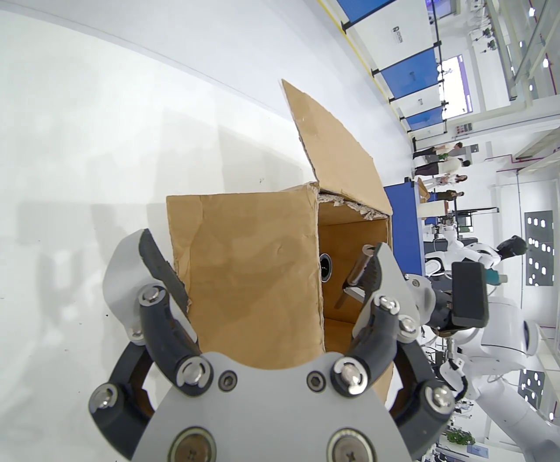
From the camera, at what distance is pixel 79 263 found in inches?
6.85

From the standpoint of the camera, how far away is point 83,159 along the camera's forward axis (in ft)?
0.59

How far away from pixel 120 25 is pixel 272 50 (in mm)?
1137

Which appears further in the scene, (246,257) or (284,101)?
(284,101)

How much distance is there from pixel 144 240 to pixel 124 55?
0.24 metres

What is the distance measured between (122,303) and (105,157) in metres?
0.18

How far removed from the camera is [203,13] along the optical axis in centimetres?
108.4

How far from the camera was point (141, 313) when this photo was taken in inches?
2.92

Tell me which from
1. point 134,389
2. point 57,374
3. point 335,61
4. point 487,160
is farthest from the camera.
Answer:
point 487,160

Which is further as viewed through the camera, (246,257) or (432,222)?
(432,222)

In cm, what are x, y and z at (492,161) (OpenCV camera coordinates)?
(612.5, -211.1, 536.7)

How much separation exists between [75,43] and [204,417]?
308 mm

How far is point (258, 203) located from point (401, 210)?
3.803ft

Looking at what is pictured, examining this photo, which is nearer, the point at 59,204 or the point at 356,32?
the point at 59,204

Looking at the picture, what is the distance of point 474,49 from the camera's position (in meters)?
4.18

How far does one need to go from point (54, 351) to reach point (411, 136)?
789.0cm

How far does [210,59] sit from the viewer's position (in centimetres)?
111.2

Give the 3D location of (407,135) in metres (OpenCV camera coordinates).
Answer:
(3.876, -2.914, 5.824)

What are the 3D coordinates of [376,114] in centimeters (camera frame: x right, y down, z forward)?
(186.2, -219.4, 364.8)

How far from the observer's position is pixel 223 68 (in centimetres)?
117.5

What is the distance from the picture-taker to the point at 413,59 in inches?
130.55

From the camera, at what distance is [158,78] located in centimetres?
23.5

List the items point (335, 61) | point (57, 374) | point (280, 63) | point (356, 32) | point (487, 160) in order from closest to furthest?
point (57, 374)
point (280, 63)
point (335, 61)
point (356, 32)
point (487, 160)
